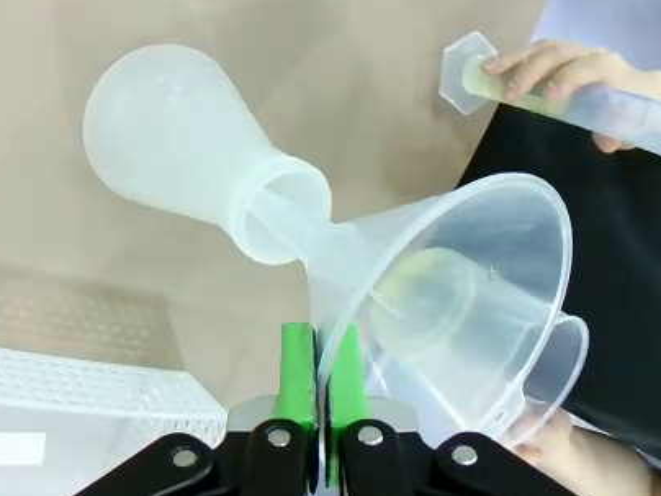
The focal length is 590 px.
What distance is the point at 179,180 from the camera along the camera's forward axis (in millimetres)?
274

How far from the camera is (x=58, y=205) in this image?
354mm

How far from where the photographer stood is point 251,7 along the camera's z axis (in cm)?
37.4

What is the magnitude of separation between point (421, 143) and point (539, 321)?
361 millimetres

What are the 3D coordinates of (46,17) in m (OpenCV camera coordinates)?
(-0.165, -0.133, 0.300)

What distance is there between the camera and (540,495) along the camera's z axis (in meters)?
0.090

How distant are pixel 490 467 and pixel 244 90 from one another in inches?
13.67

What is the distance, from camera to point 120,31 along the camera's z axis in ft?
1.083

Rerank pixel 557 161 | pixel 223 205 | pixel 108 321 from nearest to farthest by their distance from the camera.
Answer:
pixel 223 205 < pixel 108 321 < pixel 557 161

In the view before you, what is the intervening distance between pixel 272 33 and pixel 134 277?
199 mm

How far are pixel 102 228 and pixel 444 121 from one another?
1.037 feet

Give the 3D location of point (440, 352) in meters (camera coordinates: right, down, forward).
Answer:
(0.036, 0.034, 0.191)

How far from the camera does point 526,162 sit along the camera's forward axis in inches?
21.54

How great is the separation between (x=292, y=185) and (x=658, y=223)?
1.199 ft

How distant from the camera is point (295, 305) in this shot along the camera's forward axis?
516mm

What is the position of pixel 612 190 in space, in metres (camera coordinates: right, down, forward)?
(0.254, -0.048, 0.491)

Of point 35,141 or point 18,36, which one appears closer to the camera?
point 18,36

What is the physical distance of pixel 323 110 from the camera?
1.460 feet

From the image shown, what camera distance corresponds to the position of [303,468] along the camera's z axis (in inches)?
3.77

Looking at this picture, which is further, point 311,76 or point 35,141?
point 311,76

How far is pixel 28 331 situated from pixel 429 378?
30.6cm

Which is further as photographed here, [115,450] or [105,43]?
[115,450]

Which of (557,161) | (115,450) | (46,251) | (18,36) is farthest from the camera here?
(557,161)
